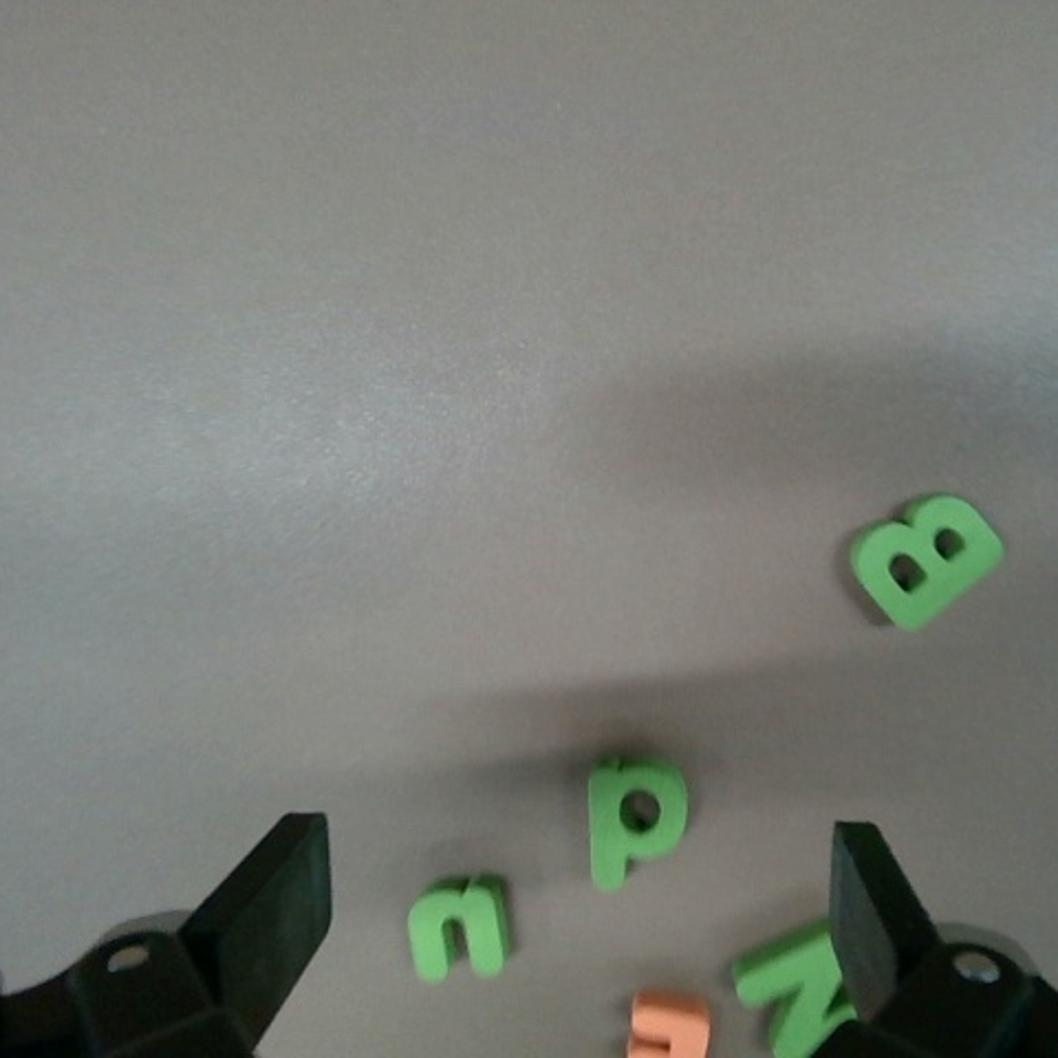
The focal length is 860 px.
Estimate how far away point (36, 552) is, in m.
0.21
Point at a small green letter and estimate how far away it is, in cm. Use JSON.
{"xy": [620, 836], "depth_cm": 21.3}
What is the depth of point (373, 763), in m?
0.22
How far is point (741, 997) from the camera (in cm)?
21.9
